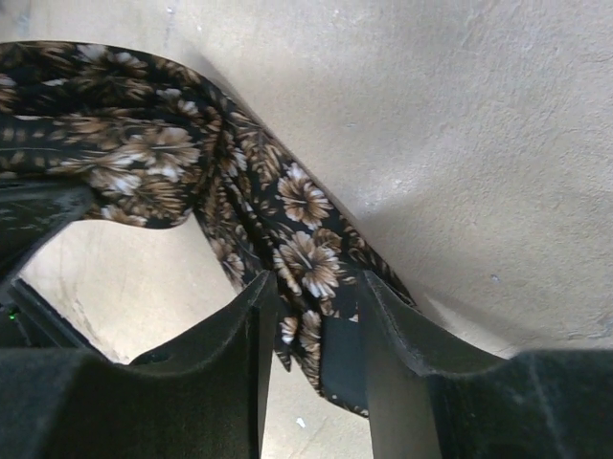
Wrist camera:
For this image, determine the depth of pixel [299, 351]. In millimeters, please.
185
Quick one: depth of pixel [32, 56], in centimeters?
15.1
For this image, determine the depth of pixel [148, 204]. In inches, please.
6.9
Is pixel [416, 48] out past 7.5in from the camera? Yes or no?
no
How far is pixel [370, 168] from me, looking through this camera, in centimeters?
14.8
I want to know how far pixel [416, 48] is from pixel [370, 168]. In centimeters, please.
4.2
